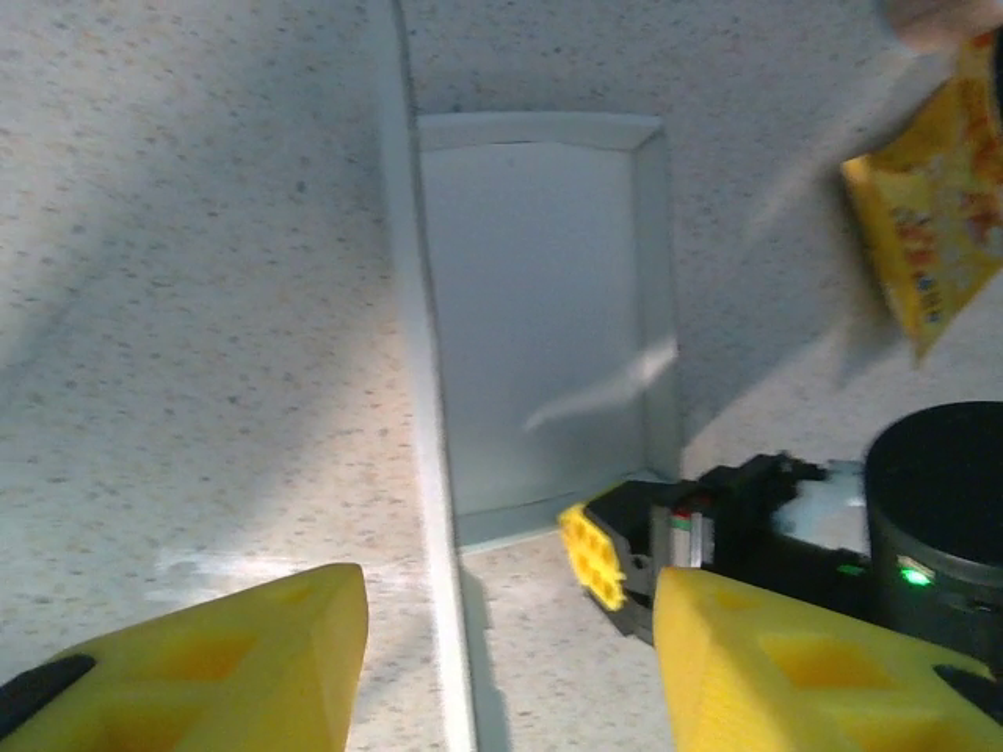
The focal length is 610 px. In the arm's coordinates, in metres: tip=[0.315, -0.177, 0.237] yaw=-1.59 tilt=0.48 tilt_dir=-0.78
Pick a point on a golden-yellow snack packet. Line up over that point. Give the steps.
Golden-yellow snack packet: at (925, 191)
Going straight down, the gripper lands at: (358, 389)
Error right in the image ≈ 0.319 m
Error up in the image ≈ 0.106 m
Image right, in the arm's axes = (cos(yaw), sin(yaw)) = (cos(-1.59), sin(-1.59)) = (-0.019, -1.000)
Image up, in the arm's axes = (-sin(yaw), cos(yaw)) = (1.000, -0.019)
Move = error right * image right + error up * image up = 0.319 * (-0.019, -1.000) + 0.106 * (1.000, -0.019) = (0.100, -0.321) m
Target = tip + move = (0.315, -0.177) + (0.100, -0.321) = (0.415, -0.498) m
Distance to move = sqrt(0.100^2 + (-0.321)^2) = 0.336 m
Lined up before the move (within 0.02 m)? 0.336 >= 0.02, so no
